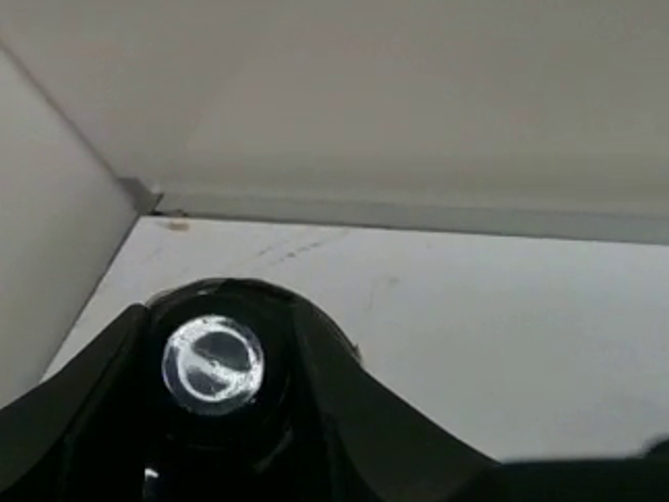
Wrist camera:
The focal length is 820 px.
Q1. Checking: how far is the surface at (63, 316) from my camera right now in cm? Format: JSON
A1. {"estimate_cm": 80}

Q2. For this image, determine the depth of the surface at (667, 63). Measure in cm. Format: JSON
A2. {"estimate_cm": 45}

Q3. Compare the depth of the surface at (253, 343) and the surface at (518, 113); which is closer to the camera? Format: JSON
A3. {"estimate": "surface at (253, 343)"}

Q4. What's the distance between the surface at (268, 15) and the surface at (400, 210) in cm? Format: JSON
A4. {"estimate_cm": 19}

Q5. Tell me how far into the scene the surface at (380, 79) sits, measured from the camera. Measure in cm. Format: JSON
A5. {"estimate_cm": 55}

Q6. Which sits in front relative to the camera, the surface at (400, 210) or the surface at (268, 15)? Format: JSON
A6. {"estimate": "surface at (268, 15)"}

